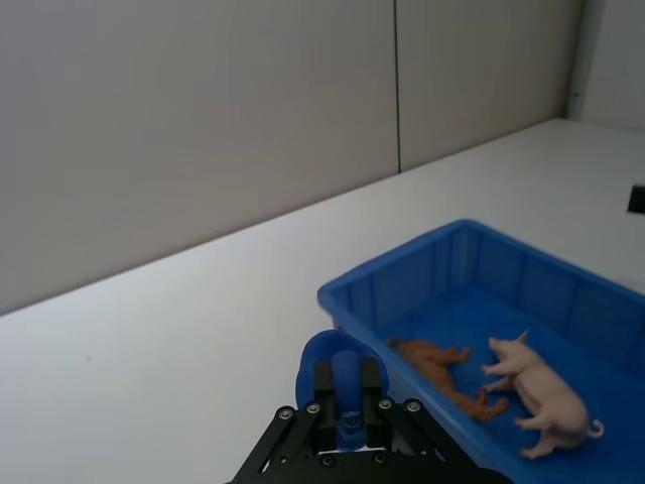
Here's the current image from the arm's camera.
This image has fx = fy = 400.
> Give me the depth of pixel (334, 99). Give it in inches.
21.7
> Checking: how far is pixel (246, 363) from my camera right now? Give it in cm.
34.2
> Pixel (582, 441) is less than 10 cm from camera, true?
no
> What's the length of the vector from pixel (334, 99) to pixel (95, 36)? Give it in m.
0.290
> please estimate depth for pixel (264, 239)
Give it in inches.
20.4
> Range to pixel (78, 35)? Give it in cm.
37.9
